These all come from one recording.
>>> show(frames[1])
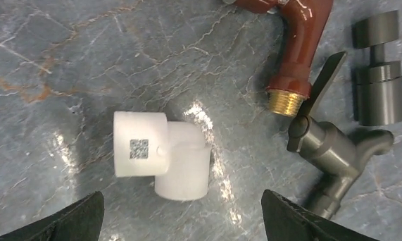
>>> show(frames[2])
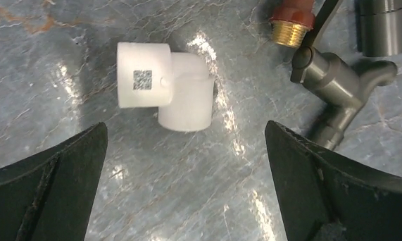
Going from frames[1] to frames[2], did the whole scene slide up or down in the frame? Up
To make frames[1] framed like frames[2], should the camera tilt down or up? Down
